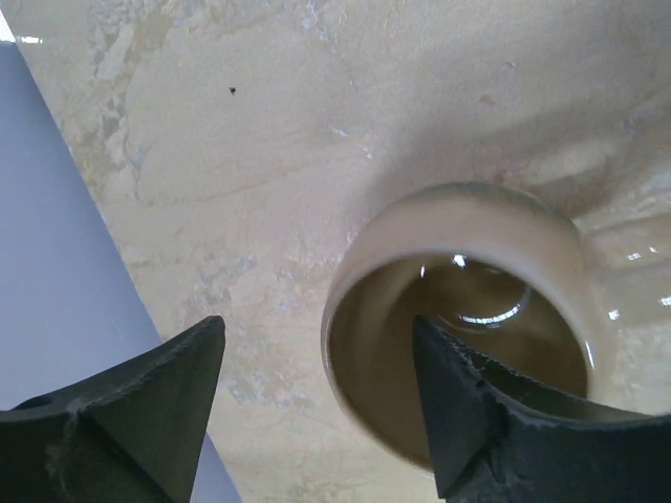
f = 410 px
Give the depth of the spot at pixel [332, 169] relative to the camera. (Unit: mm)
about 215 mm
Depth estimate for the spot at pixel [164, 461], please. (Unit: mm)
about 90 mm
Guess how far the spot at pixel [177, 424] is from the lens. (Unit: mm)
about 98 mm
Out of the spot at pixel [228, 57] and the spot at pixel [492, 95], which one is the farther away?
the spot at pixel [228, 57]
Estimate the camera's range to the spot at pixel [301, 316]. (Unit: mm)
about 257 mm
